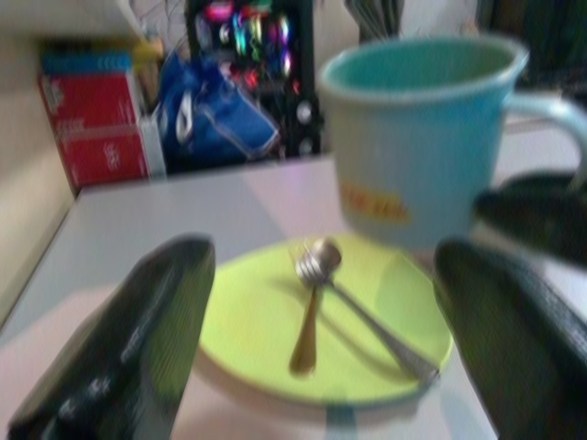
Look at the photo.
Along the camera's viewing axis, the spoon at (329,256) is 38.9cm out.
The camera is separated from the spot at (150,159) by 79.5cm.
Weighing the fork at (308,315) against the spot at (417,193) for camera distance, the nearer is the spot at (417,193).
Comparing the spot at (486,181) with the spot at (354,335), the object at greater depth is the spot at (354,335).
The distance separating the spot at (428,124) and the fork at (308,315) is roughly 20.8cm.
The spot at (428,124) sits 15.3cm from the camera.
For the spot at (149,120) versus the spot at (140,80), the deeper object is the spot at (140,80).
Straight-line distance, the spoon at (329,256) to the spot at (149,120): 58.7cm.
